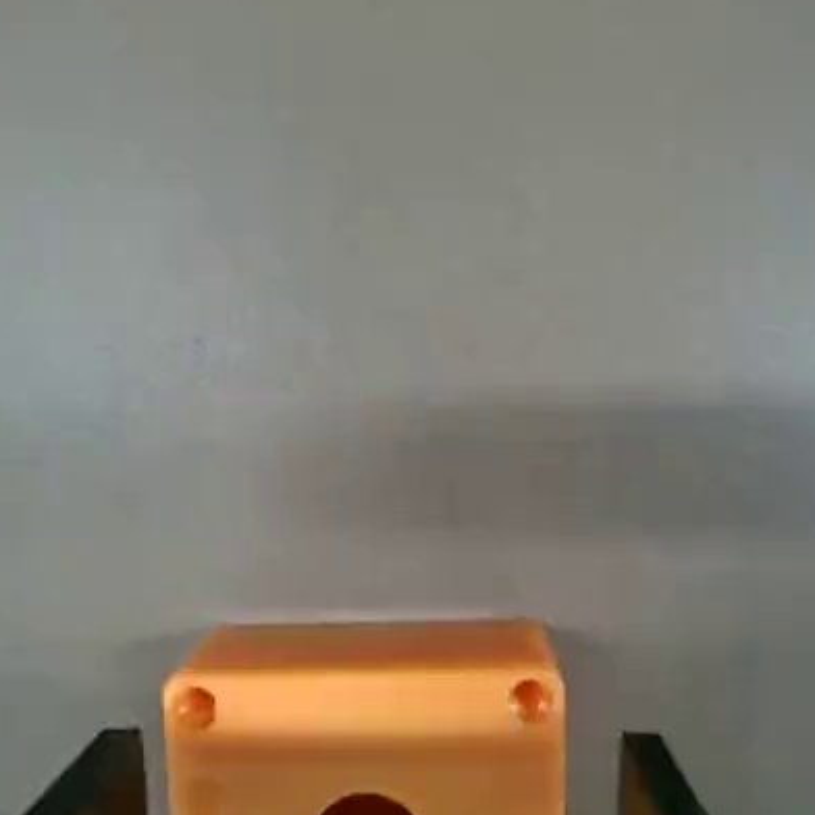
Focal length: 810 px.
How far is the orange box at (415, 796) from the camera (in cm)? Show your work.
Physical size ≈ 7.6 cm
Endpoints: (171, 796), (562, 796)
Size in the image = 562 - 171 = 391 px
Distance = focal length * physical size / size in the image = 810 * 7.6 / 391 = 15.7 cm
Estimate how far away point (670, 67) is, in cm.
17.3
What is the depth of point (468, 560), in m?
0.184
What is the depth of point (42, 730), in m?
0.186
